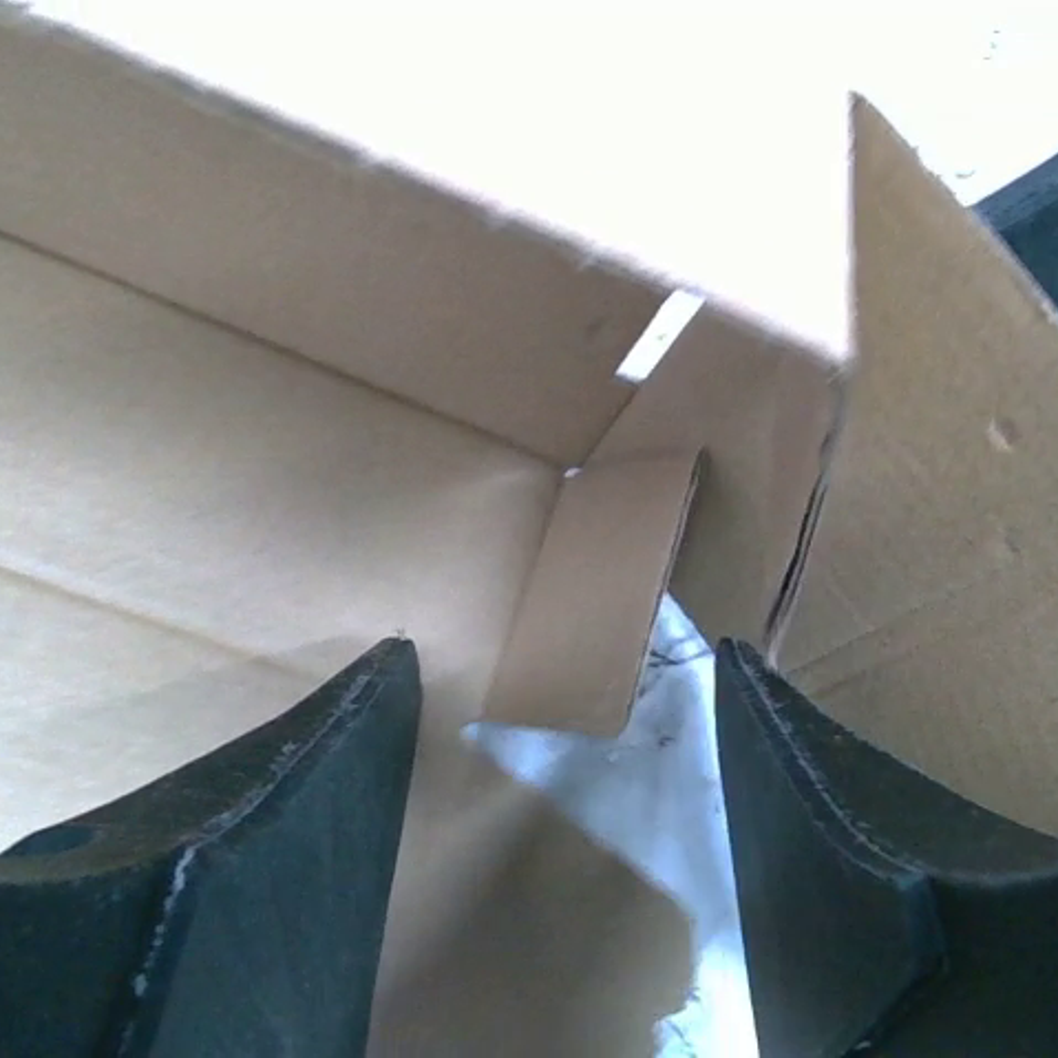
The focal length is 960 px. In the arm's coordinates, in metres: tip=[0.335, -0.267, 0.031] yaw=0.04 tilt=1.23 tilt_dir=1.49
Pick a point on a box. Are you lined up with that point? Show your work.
Box: at (155, 411)
Where the gripper would land if it went straight down: (563, 660)
Gap right in the image ≈ -0.064 m
Gap up in the image ≈ 0.041 m
Image right, in the arm's axes = (cos(yaw), sin(yaw)) = (cos(0.04), sin(0.04)) = (0.999, 0.040)
Image up, in the arm's axes = (-sin(yaw), cos(yaw)) = (-0.040, 0.999)
Move = gap right × image right + gap up × image up = -0.064 × (0.999, 0.040) + 0.041 × (-0.040, 0.999) = (-0.066, 0.038) m
New position = tip + move = (0.335, -0.267) + (-0.066, 0.038) = (0.269, -0.229) m
Distance to move = √((-0.066)² + 0.038²) = 0.076 m
Lined up (within 0.02 m)? 0.076 ≥ 0.02, so no
